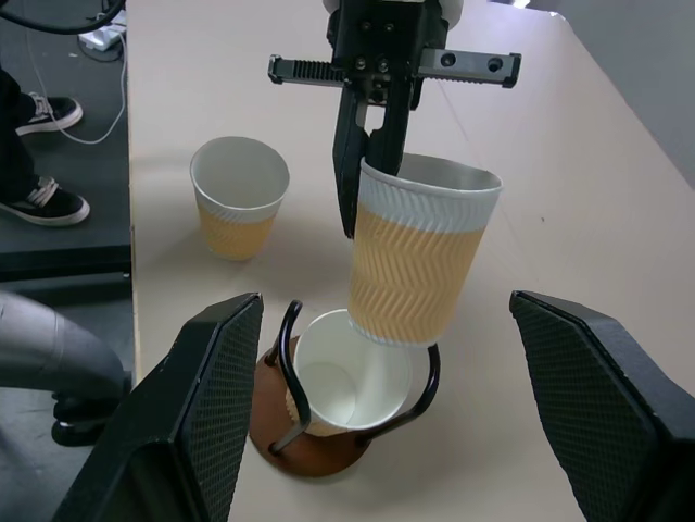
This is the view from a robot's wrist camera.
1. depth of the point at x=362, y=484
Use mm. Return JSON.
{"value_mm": 309}
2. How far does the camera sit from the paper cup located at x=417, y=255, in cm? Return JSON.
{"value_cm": 19.7}
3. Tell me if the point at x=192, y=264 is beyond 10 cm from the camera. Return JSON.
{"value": true}
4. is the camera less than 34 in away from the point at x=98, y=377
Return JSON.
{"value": true}
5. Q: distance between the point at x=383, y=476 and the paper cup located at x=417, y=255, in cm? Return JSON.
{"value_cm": 20.2}
